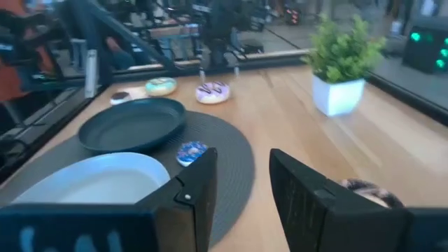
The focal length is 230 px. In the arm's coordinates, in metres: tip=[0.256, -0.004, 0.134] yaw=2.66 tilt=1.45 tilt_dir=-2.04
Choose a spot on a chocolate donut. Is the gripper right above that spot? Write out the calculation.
Chocolate donut: at (367, 189)
Going straight down, the gripper lands: below the picture
Offset right in the picture ≈ 0.136 m
Offset up in the picture ≈ 0.098 m
Picture right, in the arm's axes = (cos(yaw), sin(yaw)) = (cos(2.66), sin(2.66)) = (-0.886, 0.463)
Picture up, in the arm's axes = (-sin(yaw), cos(yaw)) = (-0.463, -0.886)
Move = offset right · picture right + offset up · picture up = 0.136 · (-0.886, 0.463) + 0.098 · (-0.463, -0.886) = (-0.166, -0.024) m
New position = tip + move = (0.256, -0.004) + (-0.166, -0.024) = (0.090, -0.028) m
Distance to move = √((-0.166)² + (-0.024)²) = 0.168 m
Lined up (within 0.02 m)? 0.168 ≥ 0.02, so no
